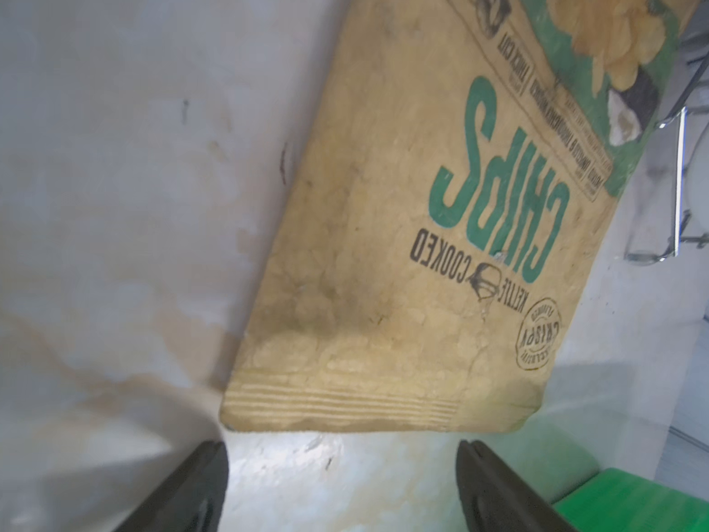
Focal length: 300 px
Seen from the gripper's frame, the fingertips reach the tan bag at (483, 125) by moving 0.057 metres to the right, 0.084 metres up and 0.065 metres forward.
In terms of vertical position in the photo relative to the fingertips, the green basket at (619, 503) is further down.
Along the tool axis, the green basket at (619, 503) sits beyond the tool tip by 0.090 metres.
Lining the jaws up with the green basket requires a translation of 0.252 metres to the right and 0.197 metres down.
